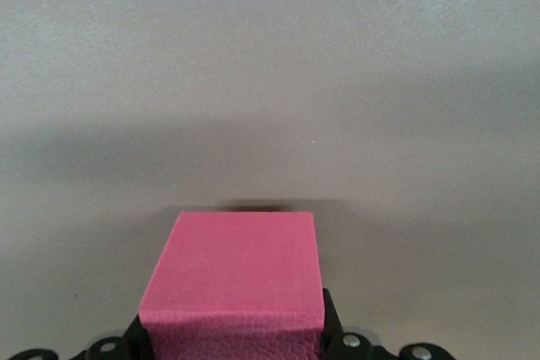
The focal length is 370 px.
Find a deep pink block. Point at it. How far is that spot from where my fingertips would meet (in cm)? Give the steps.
Where the fingertips would meet: pixel (240, 303), depth ≈ 16.4 cm
Deep pink block: pixel (232, 313), depth ≈ 11.4 cm
Ahead = object depth - fingertip depth = 11.4 - 16.4 = -5.0 cm
Right of the fingertips ≈ 0.1 cm
Down from the fingertips ≈ -1.5 cm
Total distance = sqrt(ahead^2 + right^2 + down^2) = sqrt((-5.0)^2 + 0.1^2 + (-1.5)^2) = 5.2 cm
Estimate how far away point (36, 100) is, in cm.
18.7
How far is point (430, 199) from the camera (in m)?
0.191
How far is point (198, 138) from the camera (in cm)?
18.8
